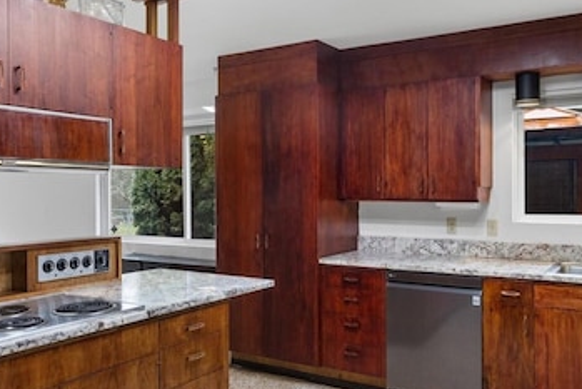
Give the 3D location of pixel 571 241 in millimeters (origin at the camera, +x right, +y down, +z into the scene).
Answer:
(1817, 305, 3762)

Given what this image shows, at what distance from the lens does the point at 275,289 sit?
422 cm

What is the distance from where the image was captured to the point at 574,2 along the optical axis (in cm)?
326

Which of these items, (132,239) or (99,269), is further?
(132,239)

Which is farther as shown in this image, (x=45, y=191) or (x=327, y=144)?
(x=327, y=144)

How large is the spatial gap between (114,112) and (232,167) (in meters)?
1.76

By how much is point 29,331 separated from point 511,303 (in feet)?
8.49

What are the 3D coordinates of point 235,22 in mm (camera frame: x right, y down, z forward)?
(-345, -1073, 3713)

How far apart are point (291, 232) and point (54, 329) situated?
2410 millimetres

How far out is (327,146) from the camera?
13.7ft

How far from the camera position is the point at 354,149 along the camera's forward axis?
4.26 metres

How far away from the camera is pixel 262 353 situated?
427cm

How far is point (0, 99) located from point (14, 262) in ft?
2.31

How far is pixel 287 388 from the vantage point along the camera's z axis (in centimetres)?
399

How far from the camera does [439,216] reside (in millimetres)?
4247

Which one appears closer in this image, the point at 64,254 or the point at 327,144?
the point at 64,254

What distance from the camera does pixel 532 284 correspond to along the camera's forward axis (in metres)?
3.28

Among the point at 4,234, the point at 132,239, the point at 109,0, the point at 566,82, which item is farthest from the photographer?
the point at 132,239

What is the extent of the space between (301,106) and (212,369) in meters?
2.14

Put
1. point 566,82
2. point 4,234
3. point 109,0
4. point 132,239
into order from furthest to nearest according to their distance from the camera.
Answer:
point 132,239 > point 566,82 > point 109,0 > point 4,234

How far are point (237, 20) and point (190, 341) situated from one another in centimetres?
210

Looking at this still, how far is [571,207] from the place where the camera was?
12.7ft

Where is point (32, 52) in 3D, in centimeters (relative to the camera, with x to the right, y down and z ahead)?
(-104, -57, 238)
